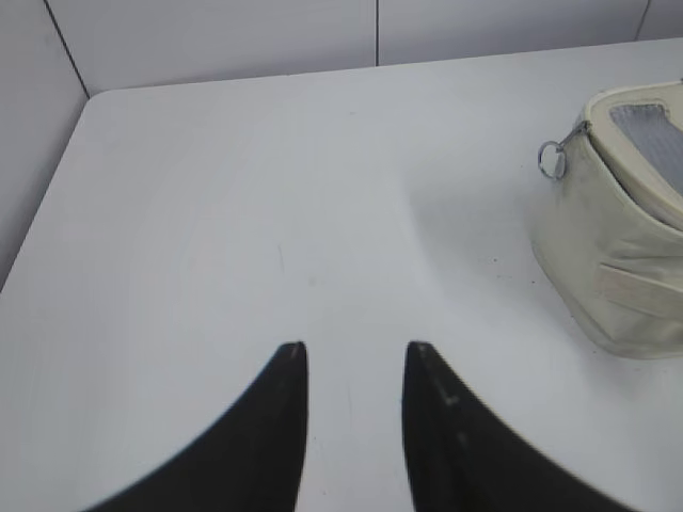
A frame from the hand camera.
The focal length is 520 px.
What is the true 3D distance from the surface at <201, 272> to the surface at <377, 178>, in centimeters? 20.5
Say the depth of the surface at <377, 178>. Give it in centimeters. 55.1
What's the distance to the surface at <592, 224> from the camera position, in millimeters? 358
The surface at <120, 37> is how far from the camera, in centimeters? 67.2
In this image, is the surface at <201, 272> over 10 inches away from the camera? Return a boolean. true
